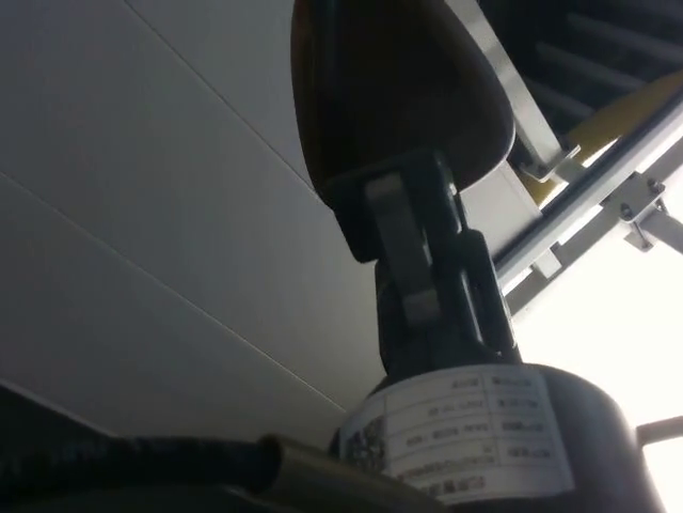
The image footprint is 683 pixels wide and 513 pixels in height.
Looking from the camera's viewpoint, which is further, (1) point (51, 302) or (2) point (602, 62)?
(2) point (602, 62)

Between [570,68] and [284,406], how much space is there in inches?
63.05

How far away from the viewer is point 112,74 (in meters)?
0.949

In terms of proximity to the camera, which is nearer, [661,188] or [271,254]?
[271,254]

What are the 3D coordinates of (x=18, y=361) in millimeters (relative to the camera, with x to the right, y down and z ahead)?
(-612, 177, 1235)

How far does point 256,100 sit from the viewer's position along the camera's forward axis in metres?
1.029

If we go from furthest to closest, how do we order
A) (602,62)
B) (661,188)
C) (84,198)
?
(602,62)
(661,188)
(84,198)

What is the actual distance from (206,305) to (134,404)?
12.15 inches

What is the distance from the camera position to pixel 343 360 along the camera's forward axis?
1.627 metres

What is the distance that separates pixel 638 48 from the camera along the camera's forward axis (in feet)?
7.144

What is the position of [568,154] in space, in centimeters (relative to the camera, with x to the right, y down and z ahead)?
(67.2, -33.9, 195.2)

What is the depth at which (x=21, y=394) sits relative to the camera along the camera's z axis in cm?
129.1

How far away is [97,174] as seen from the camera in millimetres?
1052

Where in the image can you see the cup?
(396, 86)

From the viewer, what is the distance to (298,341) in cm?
152.3

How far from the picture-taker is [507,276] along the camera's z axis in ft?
5.407

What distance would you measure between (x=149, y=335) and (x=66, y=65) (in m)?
0.592

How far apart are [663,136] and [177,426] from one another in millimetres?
1371
